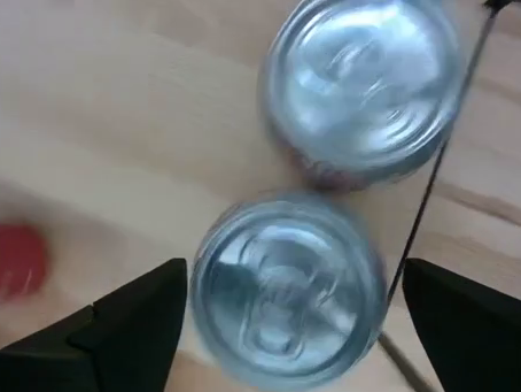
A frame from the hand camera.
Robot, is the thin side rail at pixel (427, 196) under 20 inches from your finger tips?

yes

